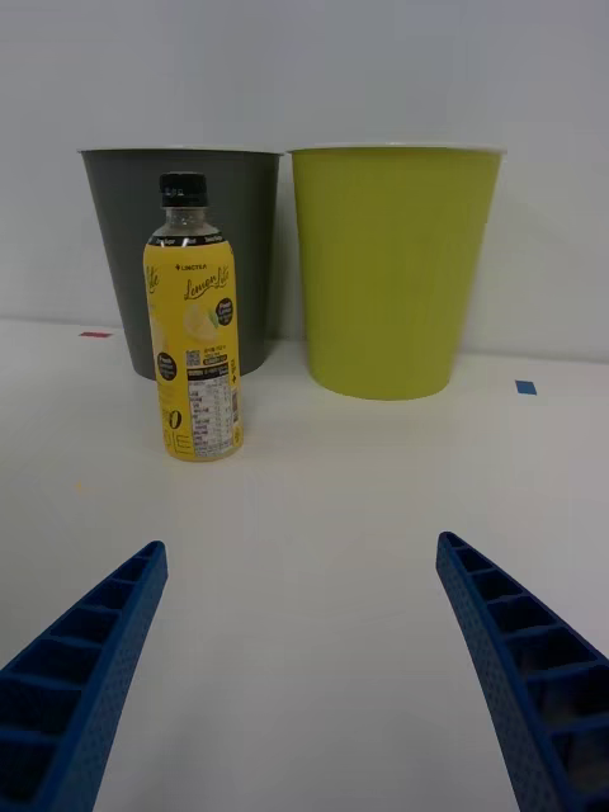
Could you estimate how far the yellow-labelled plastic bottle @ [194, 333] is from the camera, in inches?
The yellow-labelled plastic bottle @ [194, 333] sits about 13.5in away.
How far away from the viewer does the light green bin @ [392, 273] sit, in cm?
About 44.1cm.
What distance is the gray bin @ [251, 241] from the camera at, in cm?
Its depth is about 49.4cm.
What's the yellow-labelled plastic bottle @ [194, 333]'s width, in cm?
It's about 6.0cm across.
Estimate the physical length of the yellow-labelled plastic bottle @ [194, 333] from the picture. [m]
Roughly 0.203m at its longest.
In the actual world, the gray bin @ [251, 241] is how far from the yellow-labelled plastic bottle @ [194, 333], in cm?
approx 19.1cm
